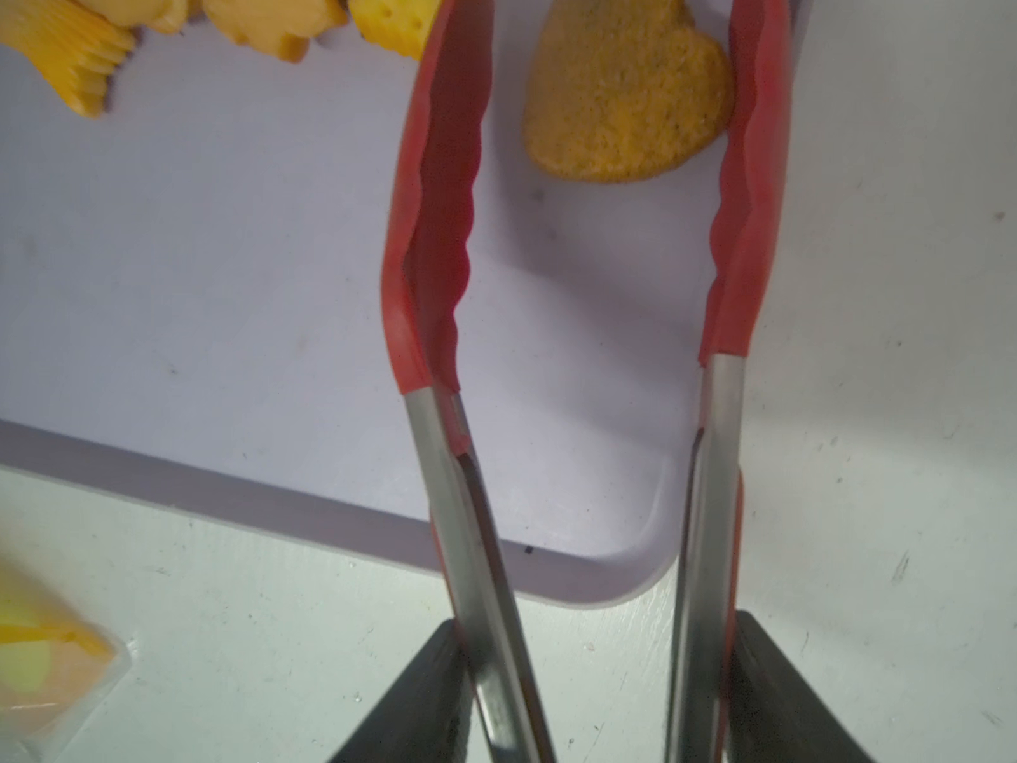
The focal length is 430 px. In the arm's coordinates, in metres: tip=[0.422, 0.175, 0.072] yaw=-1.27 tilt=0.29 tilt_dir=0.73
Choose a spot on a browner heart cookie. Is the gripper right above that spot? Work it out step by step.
Browner heart cookie: pixel (628, 100)
Going straight down, the gripper lands at: (590, 526)
Offset right in the picture ~ 0.008 m
Offset up in the picture ~ 0.113 m
Picture right, in the arm's axes = (cos(yaw), sin(yaw)) = (cos(-1.27), sin(-1.27)) = (0.296, -0.955)
Picture up, in the arm's axes = (-sin(yaw), cos(yaw)) = (0.955, 0.296)
Move = offset right * picture right + offset up * picture up = 0.008 * (0.296, -0.955) + 0.113 * (0.955, 0.296) = (0.110, 0.026) m
Target = tip + move = (0.422, 0.175) + (0.110, 0.026) = (0.532, 0.201) m
Length of the move = sqrt(0.110**2 + 0.026**2) = 0.113 m
Lined up (within 0.02 m)? 0.113 >= 0.02, so no
